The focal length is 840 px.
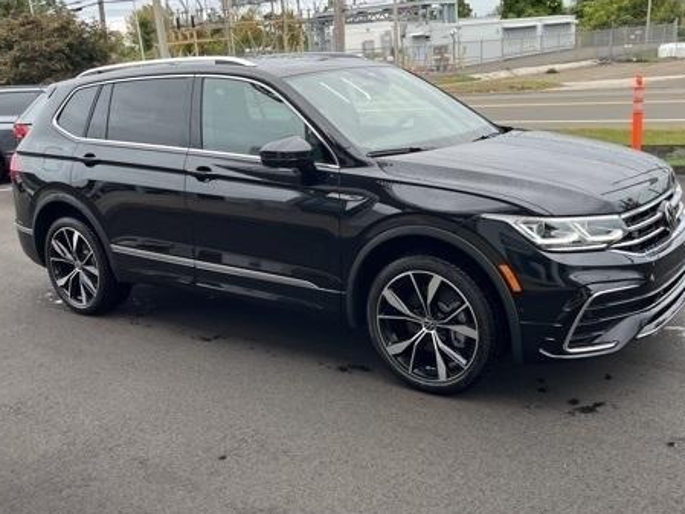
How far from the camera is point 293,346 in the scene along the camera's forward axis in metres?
5.50

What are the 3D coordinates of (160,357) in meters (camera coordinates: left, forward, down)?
(1.18, 5.49, 0.65)

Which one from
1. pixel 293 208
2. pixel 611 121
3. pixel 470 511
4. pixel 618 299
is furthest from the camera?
pixel 611 121

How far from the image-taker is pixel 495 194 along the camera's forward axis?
13.8 ft

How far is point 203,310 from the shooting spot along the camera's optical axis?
21.2 ft

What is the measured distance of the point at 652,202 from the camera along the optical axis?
14.2 feet

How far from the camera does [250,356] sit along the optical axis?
17.7 ft

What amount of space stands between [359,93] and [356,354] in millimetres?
1630

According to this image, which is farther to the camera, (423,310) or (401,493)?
(423,310)

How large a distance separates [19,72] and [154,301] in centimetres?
2096

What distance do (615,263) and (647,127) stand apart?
1478 centimetres

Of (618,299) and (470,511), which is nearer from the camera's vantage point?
(470,511)

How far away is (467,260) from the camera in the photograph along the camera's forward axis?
4.34 m

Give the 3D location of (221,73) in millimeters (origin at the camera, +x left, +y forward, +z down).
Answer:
(756, 5316, -1150)

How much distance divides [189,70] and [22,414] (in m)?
2.36

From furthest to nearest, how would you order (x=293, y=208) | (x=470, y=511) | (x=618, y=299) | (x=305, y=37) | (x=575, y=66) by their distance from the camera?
1. (x=575, y=66)
2. (x=305, y=37)
3. (x=293, y=208)
4. (x=618, y=299)
5. (x=470, y=511)

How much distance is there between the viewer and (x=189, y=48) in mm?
35087

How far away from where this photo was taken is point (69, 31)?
1018 inches

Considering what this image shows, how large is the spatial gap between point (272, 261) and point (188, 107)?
1211 millimetres

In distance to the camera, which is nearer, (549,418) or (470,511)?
(470,511)

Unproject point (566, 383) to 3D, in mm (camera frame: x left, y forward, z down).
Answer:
(-1229, 4601, 694)

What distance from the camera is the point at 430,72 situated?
52.5 meters

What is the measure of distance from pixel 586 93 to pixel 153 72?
92.2 ft
